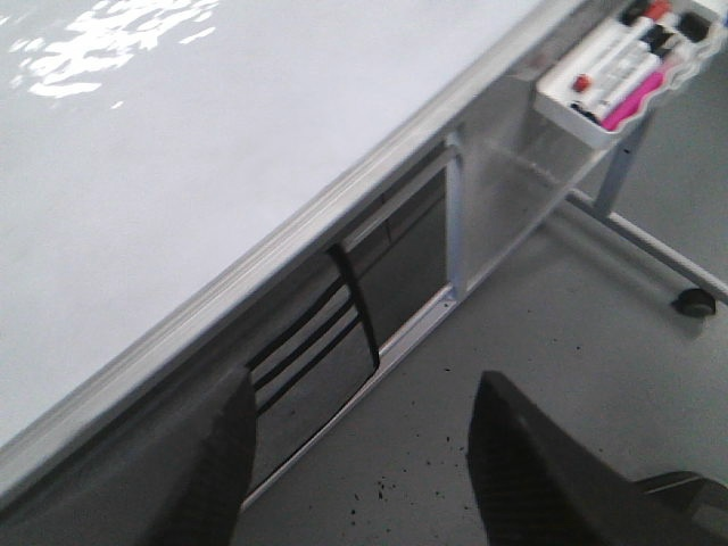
> Say the depth of point (262, 289). Reply in plain English.
Point (262, 289) sits about 31.7 cm away.
> How far is point (678, 397) from where the picture was taken? Reply in plain English.
Approximately 103.4 cm.
> How far is point (274, 391) from where the picture was taken? Reply in plain English.
Looks like 47.9 cm.
> What's the as-the-crow-flies distance from point (679, 58) to point (573, 117)? Reply in plain English.
Approximately 12.8 cm.
> What's the range from the camera to point (679, 58)? Reply in plain English.
About 53.0 cm from the camera.
